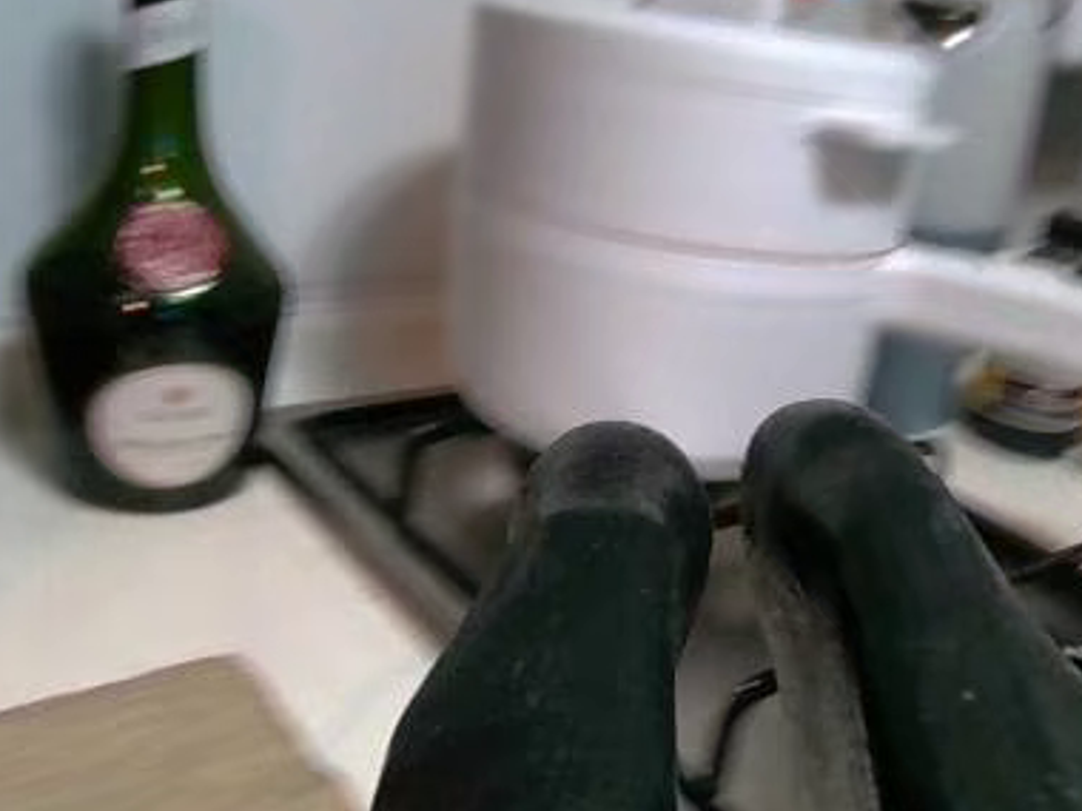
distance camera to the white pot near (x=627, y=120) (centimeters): 41.5
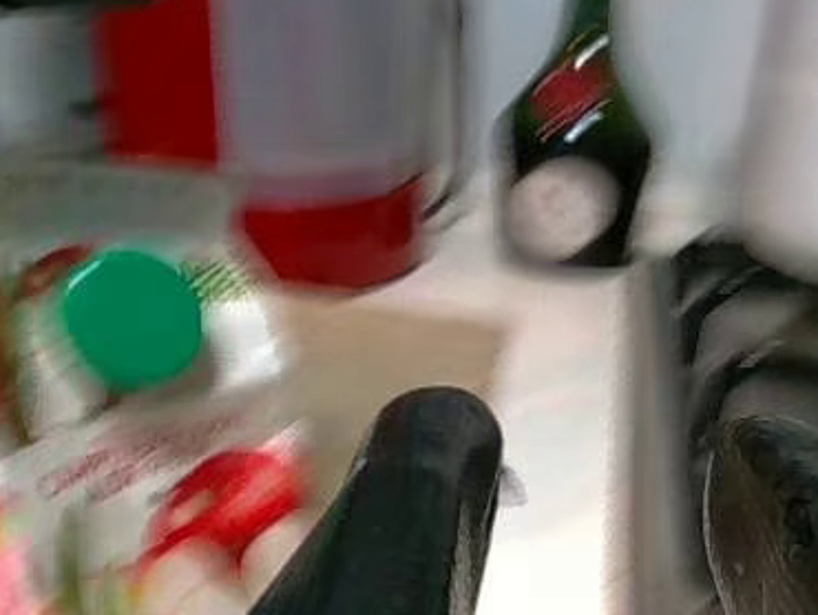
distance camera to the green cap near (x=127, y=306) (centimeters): 17.7
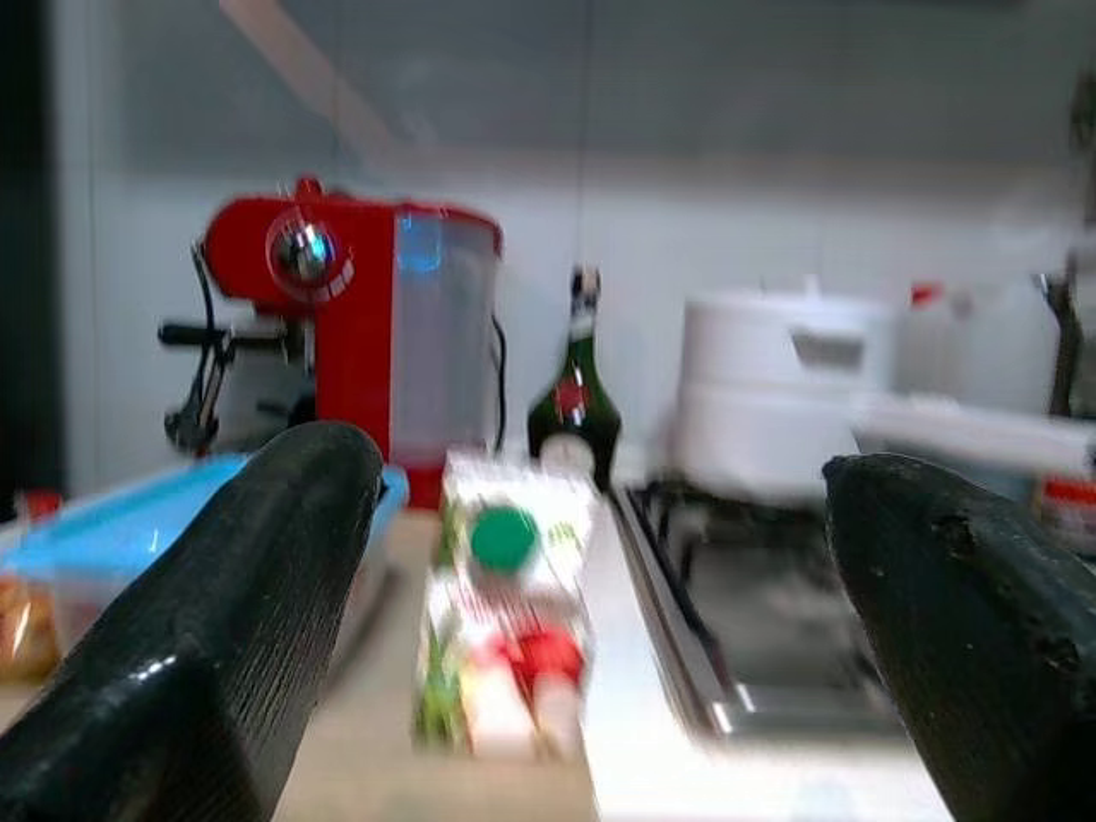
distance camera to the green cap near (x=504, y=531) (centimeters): 29.6
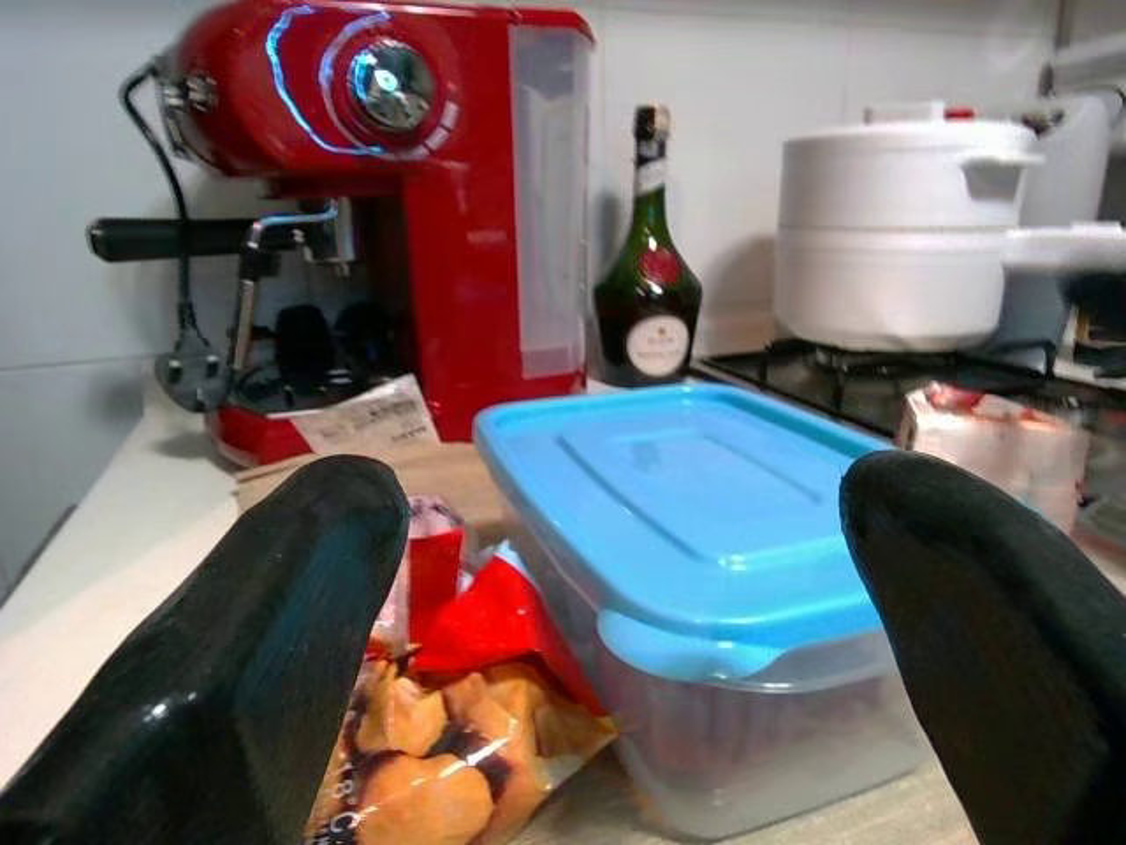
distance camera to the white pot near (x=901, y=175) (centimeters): 54.6
